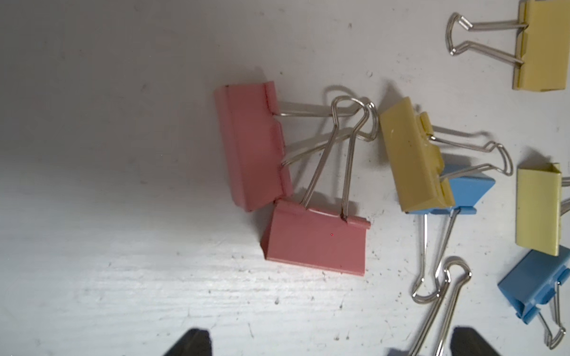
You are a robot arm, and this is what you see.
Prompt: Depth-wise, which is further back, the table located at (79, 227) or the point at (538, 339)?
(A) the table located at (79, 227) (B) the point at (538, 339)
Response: B

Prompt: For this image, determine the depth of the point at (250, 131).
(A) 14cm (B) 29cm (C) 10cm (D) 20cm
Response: A

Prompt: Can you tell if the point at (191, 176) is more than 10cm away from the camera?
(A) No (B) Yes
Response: B

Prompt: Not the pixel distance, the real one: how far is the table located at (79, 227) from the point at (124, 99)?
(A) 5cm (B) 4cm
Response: A

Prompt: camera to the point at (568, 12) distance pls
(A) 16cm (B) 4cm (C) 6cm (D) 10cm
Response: A

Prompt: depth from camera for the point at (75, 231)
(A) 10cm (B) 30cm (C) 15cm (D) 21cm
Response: C

